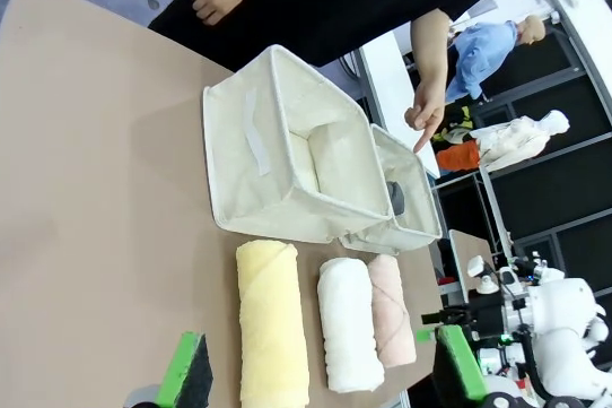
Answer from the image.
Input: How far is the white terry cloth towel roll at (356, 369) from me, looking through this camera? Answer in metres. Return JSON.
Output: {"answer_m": 0.571}
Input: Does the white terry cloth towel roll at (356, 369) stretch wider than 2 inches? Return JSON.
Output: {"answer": true}
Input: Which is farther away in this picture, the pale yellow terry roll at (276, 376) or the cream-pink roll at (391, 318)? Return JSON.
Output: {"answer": "cream-pink roll"}
